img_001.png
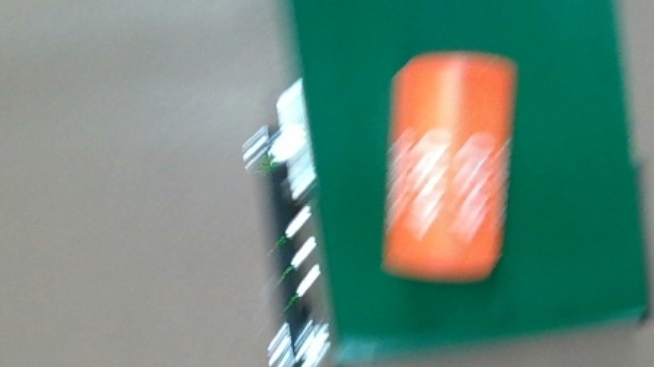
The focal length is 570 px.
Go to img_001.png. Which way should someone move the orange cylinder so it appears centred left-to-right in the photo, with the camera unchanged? Left
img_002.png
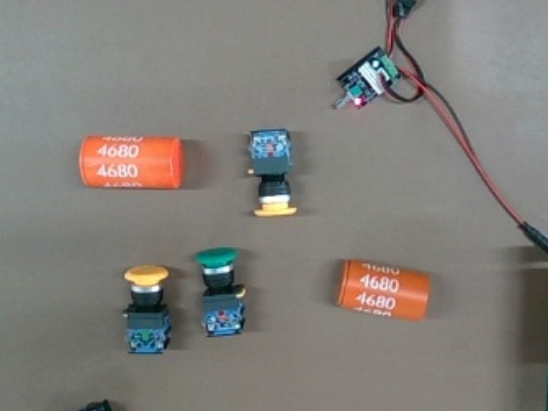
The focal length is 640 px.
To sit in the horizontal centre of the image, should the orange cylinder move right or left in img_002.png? Right
